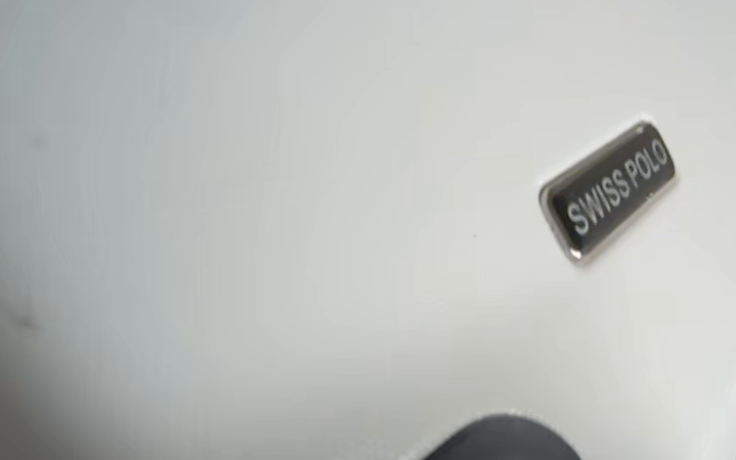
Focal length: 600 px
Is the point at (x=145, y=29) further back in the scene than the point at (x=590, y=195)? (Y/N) N
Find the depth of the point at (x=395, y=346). About 0.100 meters
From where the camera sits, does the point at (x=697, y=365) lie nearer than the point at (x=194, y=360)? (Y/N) N
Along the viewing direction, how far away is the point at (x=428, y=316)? About 0.104 meters
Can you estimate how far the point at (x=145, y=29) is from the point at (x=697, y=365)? About 0.132 meters
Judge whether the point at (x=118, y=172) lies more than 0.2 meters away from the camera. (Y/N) N
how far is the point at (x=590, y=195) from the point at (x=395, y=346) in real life About 0.063 meters
